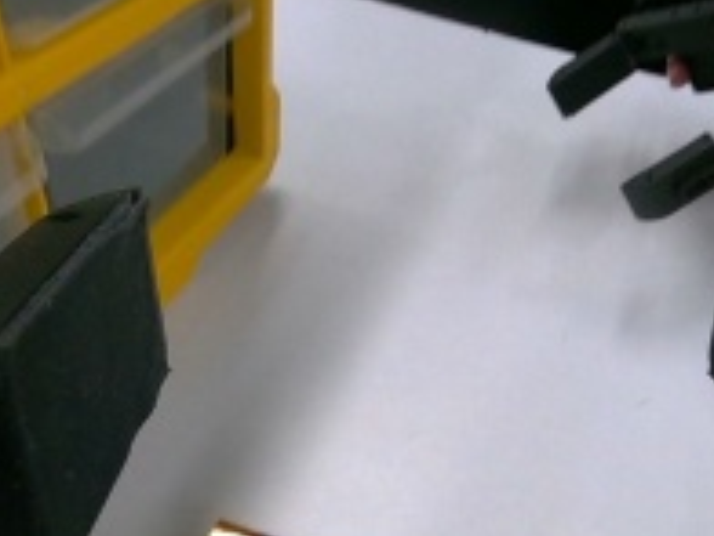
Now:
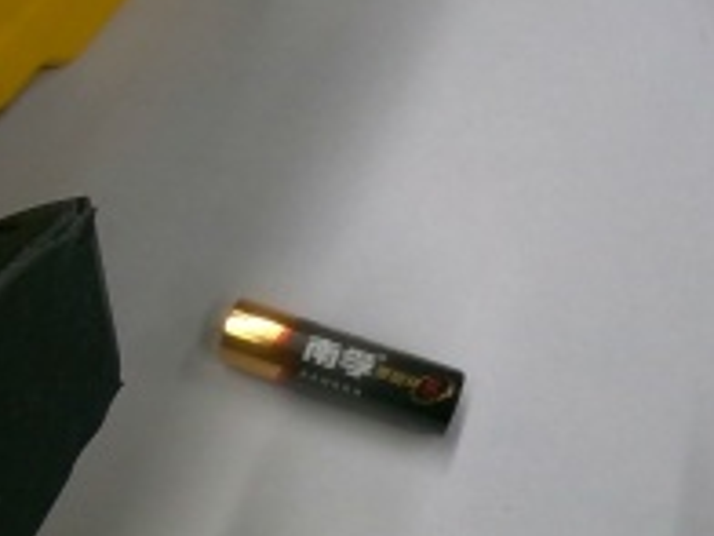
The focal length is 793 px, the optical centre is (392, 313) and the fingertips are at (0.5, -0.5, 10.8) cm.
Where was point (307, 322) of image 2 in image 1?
[262, 535]
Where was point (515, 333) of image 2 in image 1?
out of view
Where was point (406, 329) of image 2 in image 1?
out of view
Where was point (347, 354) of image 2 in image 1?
out of view
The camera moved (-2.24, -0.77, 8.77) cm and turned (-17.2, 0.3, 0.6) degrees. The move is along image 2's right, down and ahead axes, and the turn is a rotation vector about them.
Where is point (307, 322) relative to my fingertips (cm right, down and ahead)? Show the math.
In image 1: (262, 535)
Lens distortion: small
With the camera's turn undone = (262, 535) rotated by (17.2, -0.3, -0.6) degrees = (264, 293)
Parallax in x = 264 − 307 = -43 px
Pixels from centre = 264 − 392 = -128 px
Depth = (focal length × move right − pixels from centre × move ahead) ÷ parallax = (793 × (-2.24) − (-128) × 8.77) ÷ (-43) = (-1776.32 − (-1122.56)) ÷ (-43) = -653.76 ÷ (-43) = 15.2 cm
Right of the camera = (x − centre x) × depth ÷ focal length = (307 − 392) × 15.2 ÷ 793 = -1.6 cm
Down from the camera = (y − centre y) × depth ÷ focal length = (322 − 313) × 15.2 ÷ 793 = 0.2 cm
Offset = (right, down, depth) − fingertips = (-1.6, 0.2, 15.2) − (0.5, -0.5, 10.8) = (-2.1, 0.7, 4.4) cm
If I closed now, would that point be between the fingertips? no
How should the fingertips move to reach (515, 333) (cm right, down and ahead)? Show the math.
In image 1: out of view, so can't triangulate
Estimated depth ≈ 17.8 cm
Right of the camera = (x − centre x) × depth ÷ focal length = (515 − 392) × 17.8 ÷ 793 = 2.8 cm
Down from the camera = (y − centre y) × depth ÷ focal length = (333 − 313) × 17.8 ÷ 793 = 0.4 cm
Offset = (right, down, depth) − fingertips = (2.8, 0.4, 17.8) − (0.5, -0.5, 10.8) = (2.3, 0.9, 7.0) cm
If I closed now, would that point be between the fingertips? no
